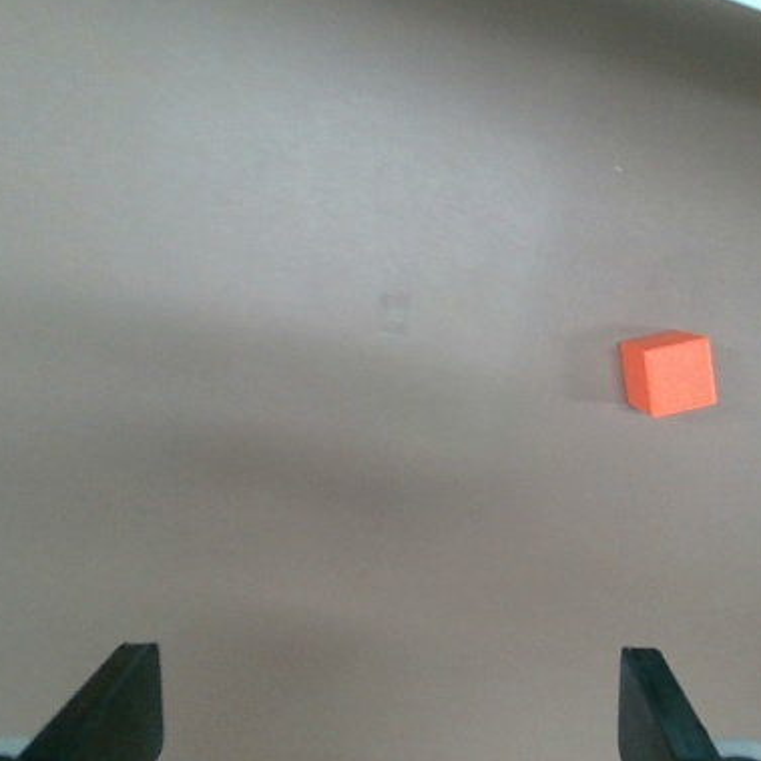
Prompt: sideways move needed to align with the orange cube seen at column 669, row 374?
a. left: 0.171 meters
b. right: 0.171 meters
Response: b.

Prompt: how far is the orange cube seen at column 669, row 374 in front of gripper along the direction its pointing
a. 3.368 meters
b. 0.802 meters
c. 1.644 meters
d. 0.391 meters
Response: d.

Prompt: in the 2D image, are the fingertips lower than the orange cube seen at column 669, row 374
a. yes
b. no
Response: a.

